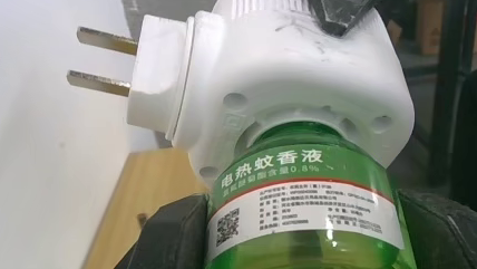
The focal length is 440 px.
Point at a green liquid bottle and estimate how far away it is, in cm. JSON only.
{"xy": [312, 262], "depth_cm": 6.9}
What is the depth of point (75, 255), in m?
0.371
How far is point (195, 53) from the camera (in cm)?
9.4
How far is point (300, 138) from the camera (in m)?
0.081
